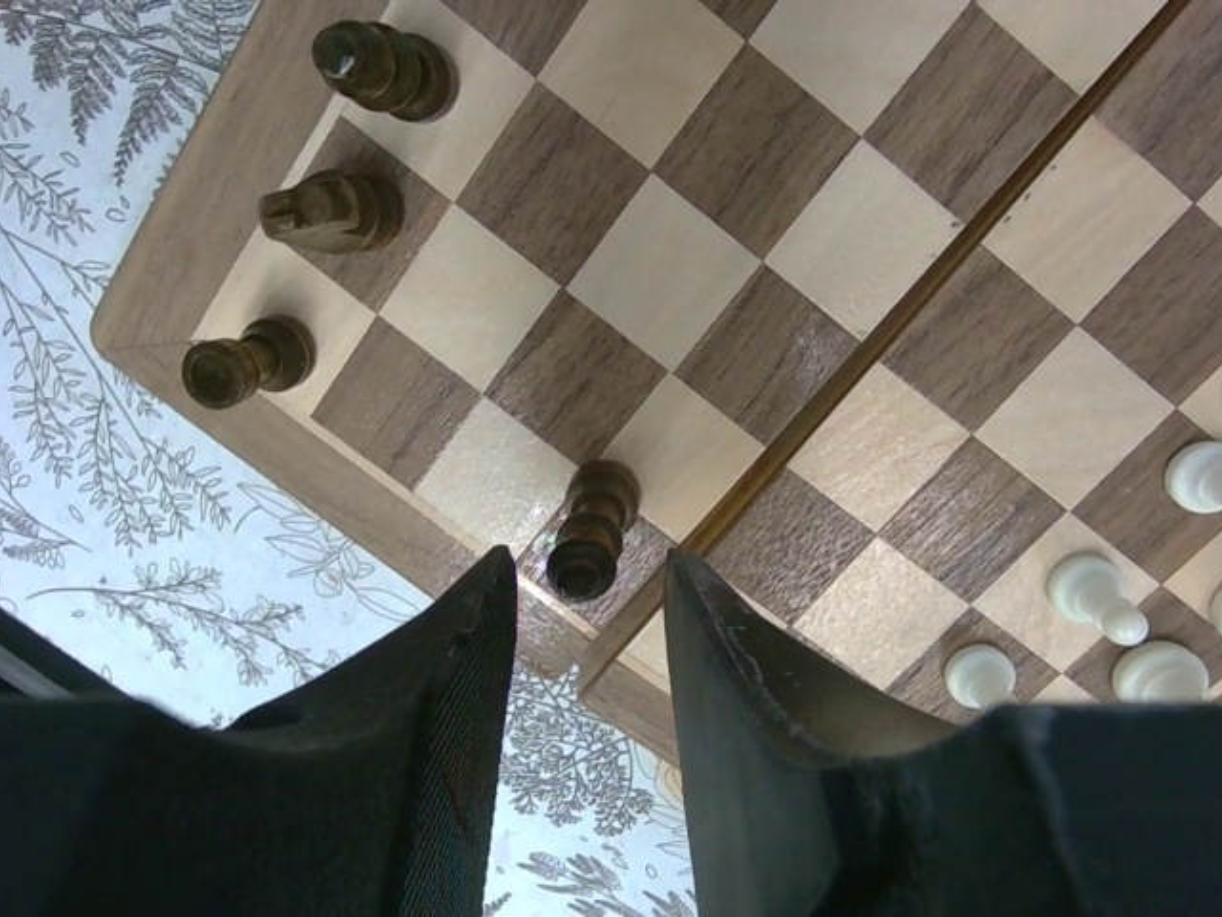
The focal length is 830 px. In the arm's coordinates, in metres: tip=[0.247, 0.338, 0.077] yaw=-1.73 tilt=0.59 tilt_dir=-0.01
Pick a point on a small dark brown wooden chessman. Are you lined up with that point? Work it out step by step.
Small dark brown wooden chessman: at (264, 362)
Where the gripper would land: (591, 567)
Offset right in the image ≈ -0.072 m
Offset up in the image ≈ 0.033 m
Image right, in the arm's axes = (cos(yaw), sin(yaw)) = (cos(-1.73), sin(-1.73)) = (-0.159, -0.987)
Image up, in the arm's axes = (-sin(yaw), cos(yaw)) = (0.987, -0.159)
Move = offset right · image right + offset up · image up = -0.072 · (-0.159, -0.987) + 0.033 · (0.987, -0.159) = (0.044, 0.066) m
Goal = tip + move = (0.247, 0.338) + (0.044, 0.066) = (0.291, 0.404) m
Length of the move = √(0.044² + 0.066²) = 0.079 m
Lined up (within 0.02 m)? 0.079 ≥ 0.02, so no
